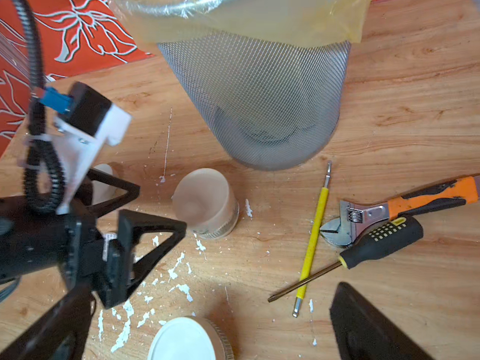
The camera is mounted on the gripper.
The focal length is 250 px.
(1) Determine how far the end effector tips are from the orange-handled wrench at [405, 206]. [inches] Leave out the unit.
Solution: 12.8
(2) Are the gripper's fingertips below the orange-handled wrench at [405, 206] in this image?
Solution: Yes.
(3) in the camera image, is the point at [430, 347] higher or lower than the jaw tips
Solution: Lower.
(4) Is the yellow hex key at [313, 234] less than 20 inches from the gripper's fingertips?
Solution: Yes.
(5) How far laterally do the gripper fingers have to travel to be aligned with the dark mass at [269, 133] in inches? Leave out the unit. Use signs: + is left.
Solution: -3.3
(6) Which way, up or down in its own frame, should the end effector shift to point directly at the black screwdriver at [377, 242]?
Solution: down
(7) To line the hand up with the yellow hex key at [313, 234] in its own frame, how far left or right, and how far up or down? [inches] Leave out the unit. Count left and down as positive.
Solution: [-5.2, 5.9]
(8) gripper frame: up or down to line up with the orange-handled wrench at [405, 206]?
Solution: down
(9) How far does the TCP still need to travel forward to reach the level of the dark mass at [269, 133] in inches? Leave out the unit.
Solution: 11.6
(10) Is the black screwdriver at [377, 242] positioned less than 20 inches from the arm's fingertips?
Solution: Yes.
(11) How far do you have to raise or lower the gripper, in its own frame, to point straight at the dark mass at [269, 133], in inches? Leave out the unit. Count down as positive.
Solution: 2.3
